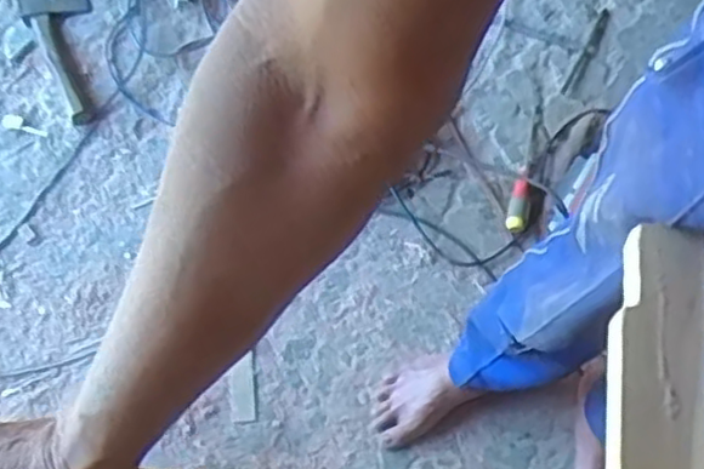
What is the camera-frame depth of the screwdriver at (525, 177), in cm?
133.9
